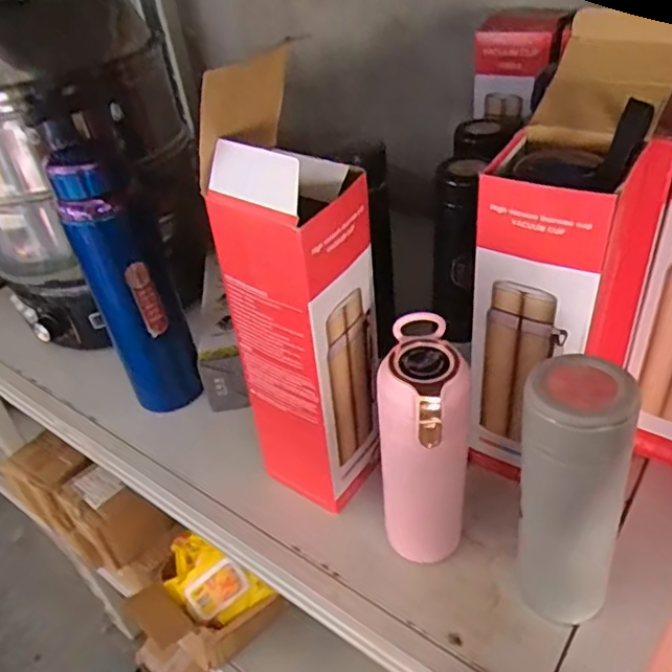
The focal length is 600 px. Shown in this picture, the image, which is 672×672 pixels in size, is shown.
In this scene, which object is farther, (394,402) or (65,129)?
(65,129)

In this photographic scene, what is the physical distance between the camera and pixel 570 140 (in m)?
0.42

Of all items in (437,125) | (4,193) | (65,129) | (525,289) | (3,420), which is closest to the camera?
(525,289)

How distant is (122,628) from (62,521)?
0.61 meters

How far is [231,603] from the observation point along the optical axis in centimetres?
95.1

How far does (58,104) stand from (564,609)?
654mm

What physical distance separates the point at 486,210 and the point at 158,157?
47.5 centimetres

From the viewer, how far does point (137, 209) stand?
1.872 ft

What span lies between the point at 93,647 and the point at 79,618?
9.5 centimetres

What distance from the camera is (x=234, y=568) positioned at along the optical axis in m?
0.95

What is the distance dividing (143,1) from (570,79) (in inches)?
31.59

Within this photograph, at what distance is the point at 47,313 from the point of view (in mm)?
796

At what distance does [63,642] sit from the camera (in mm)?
1648

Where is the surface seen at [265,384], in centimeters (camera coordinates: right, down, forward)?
(-5.8, 4.0, 49.3)

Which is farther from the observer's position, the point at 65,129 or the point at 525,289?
the point at 65,129

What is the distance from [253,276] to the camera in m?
0.42

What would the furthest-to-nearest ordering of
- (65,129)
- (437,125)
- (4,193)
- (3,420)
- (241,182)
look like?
1. (3,420)
2. (437,125)
3. (4,193)
4. (65,129)
5. (241,182)

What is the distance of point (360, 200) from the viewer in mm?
416

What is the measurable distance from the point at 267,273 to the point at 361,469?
9.18 inches

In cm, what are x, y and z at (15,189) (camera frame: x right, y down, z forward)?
(-37.6, -17.1, 70.6)

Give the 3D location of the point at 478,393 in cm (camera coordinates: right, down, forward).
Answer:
(12.4, 4.9, 52.1)

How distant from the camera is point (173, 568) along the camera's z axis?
1.01 meters

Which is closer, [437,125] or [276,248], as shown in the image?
[276,248]
